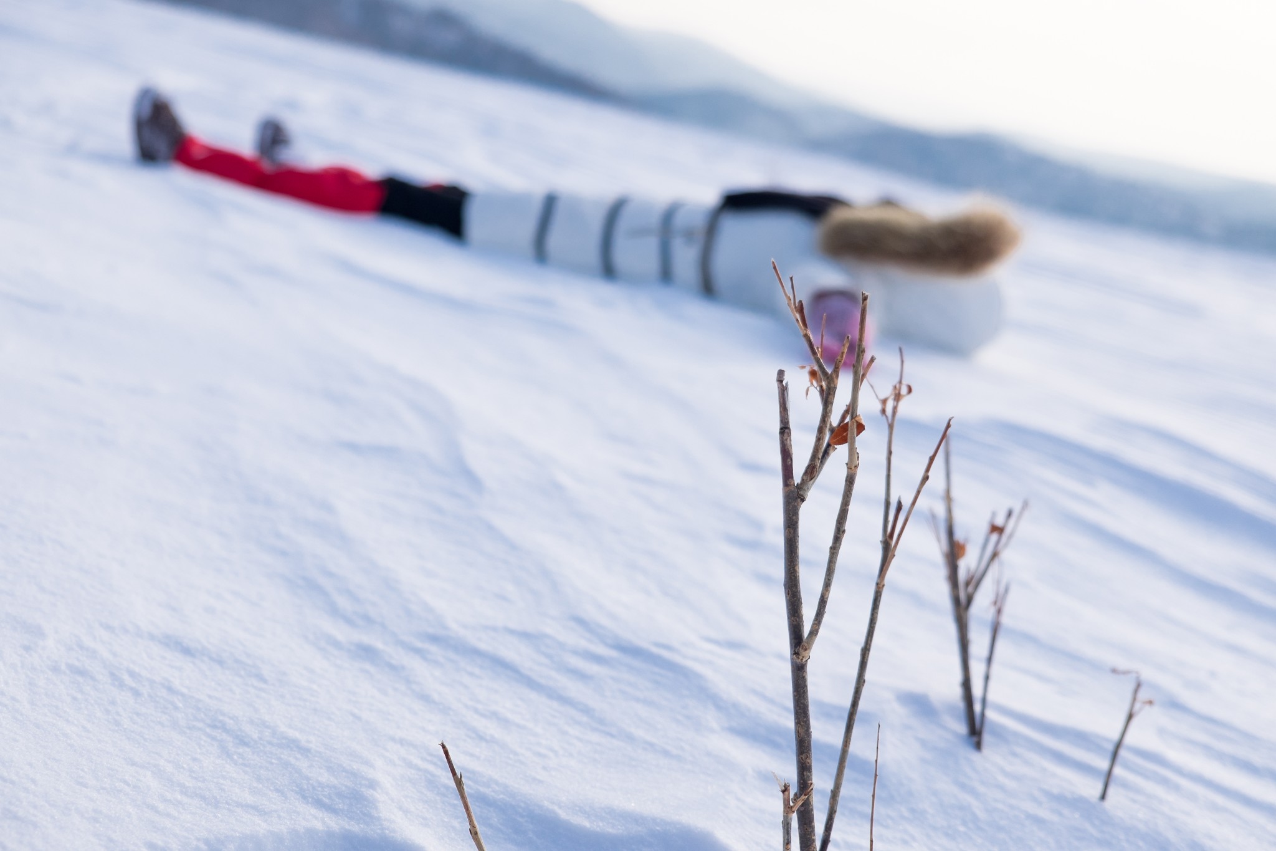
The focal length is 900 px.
1. How far away does the hiking shoe @ (156,126) sit from the point where this was shot in feet?
6.3 ft
2. How wide is the hiking shoe @ (156,126), for grasping purposes in feet?
0.3 ft
3. What depth would a depth sensor at the camera report for the dry branch @ (969,591) in feet?
2.8 ft
4. Give an estimate of the overall length of the dry branch @ (969,591). In feet, please.
0.9 ft
5. Figure out the length of the bare twig @ (846,484). In feet, please.
0.7 ft
